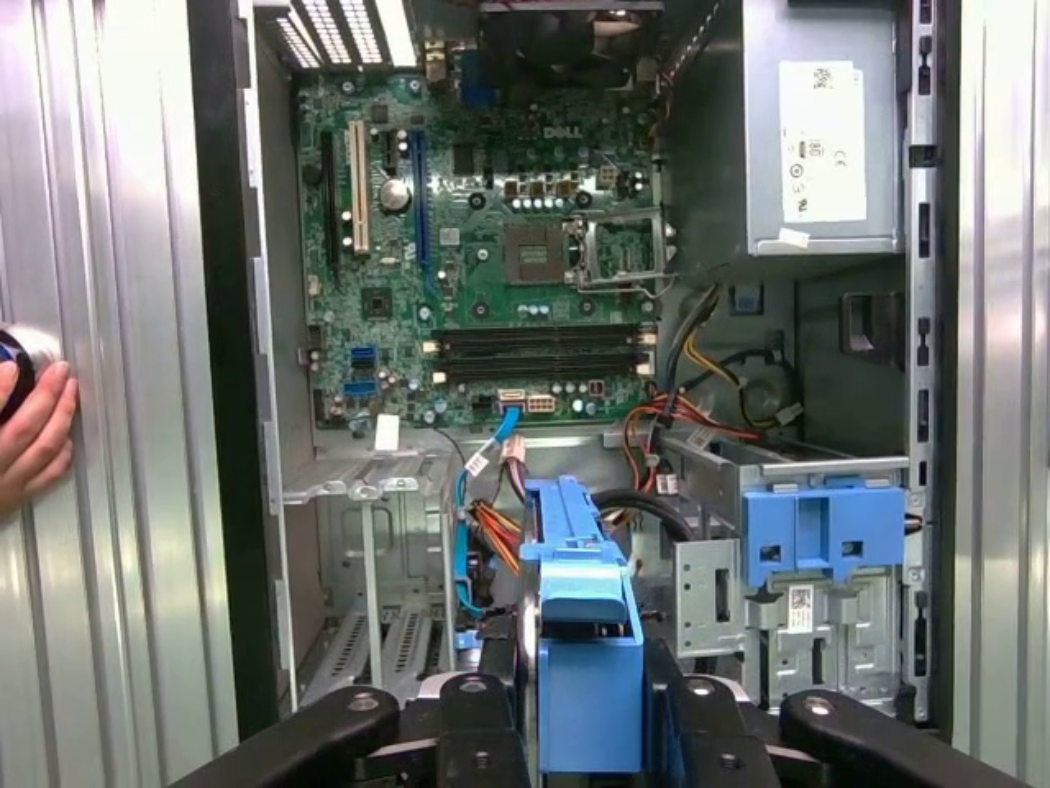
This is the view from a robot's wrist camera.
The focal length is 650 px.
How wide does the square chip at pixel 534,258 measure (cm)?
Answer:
3.9
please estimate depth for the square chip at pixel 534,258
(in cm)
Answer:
45.2
